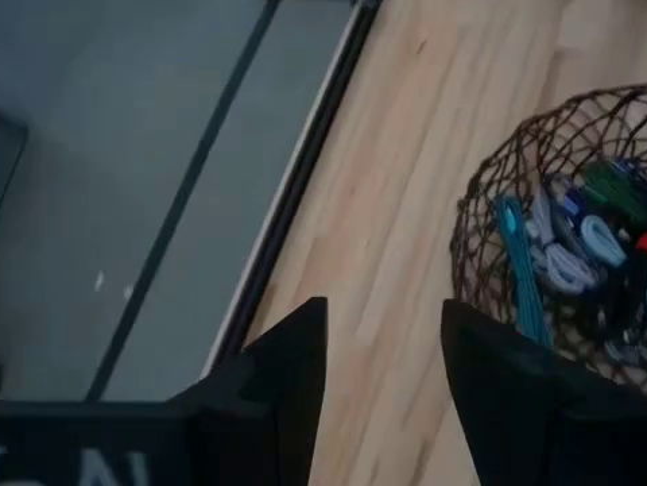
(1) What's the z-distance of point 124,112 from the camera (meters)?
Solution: 2.194 m
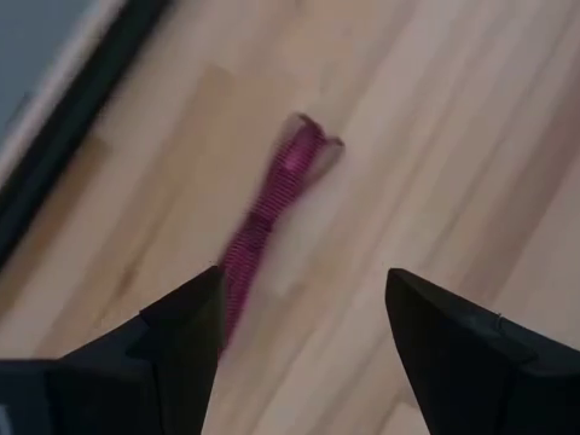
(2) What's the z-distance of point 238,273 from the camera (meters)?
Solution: 0.233 m
